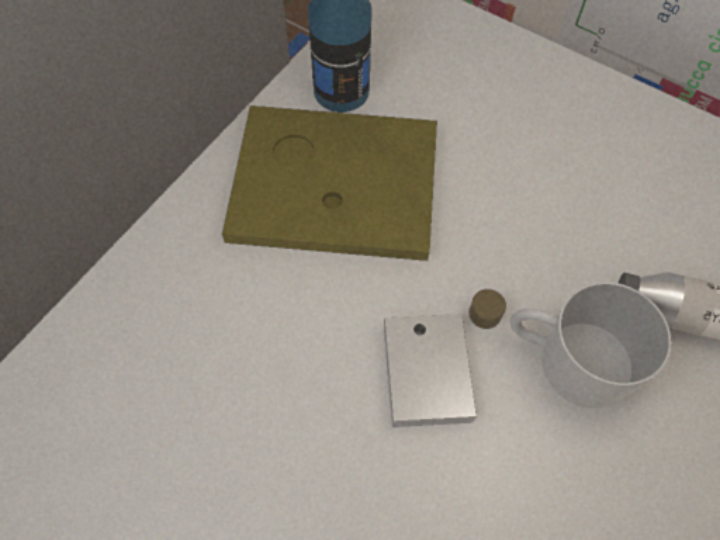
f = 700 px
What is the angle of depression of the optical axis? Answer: about 62 degrees
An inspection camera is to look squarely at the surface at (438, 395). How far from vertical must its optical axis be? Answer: about 0 degrees
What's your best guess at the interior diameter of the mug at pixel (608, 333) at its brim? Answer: about 0.09 metres
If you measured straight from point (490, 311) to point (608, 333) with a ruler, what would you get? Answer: about 0.11 metres
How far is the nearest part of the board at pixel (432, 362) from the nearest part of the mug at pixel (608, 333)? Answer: about 0.04 metres
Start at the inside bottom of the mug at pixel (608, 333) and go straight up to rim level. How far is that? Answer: about 0.07 metres
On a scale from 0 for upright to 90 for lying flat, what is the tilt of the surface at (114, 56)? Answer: about 0 degrees
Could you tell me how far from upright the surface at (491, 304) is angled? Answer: about 90 degrees
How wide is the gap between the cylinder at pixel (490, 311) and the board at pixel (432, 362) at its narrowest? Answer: about 0.01 metres
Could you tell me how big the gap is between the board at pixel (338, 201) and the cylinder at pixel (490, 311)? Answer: about 0.06 metres
